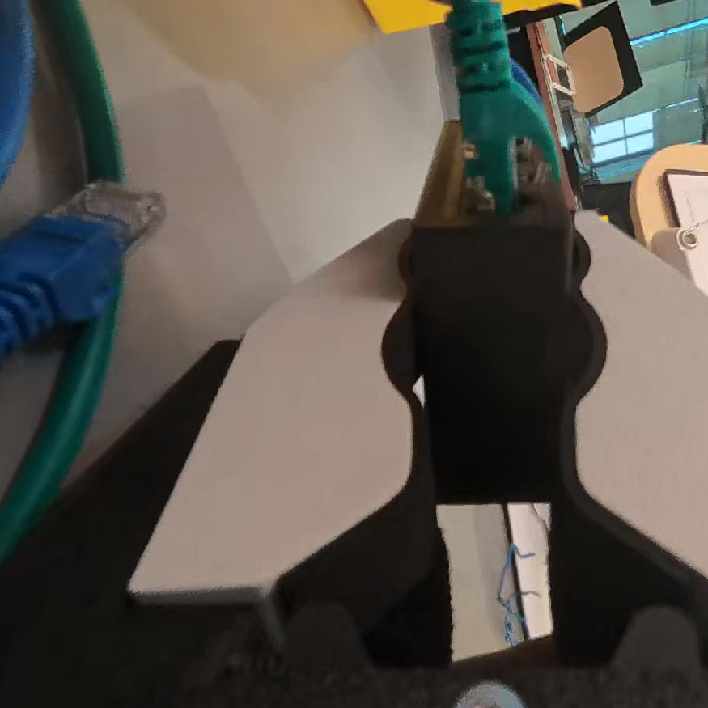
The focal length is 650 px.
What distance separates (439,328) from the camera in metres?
0.10

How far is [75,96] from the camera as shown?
132mm

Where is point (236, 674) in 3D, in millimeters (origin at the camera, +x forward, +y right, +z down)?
(67, -9, 28)

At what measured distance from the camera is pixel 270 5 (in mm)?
218

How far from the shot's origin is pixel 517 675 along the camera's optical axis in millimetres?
54

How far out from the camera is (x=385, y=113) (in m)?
0.32

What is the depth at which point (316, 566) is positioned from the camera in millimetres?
70

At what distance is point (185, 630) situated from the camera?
0.07 metres

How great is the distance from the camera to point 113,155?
132 millimetres

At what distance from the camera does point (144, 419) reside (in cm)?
8.9
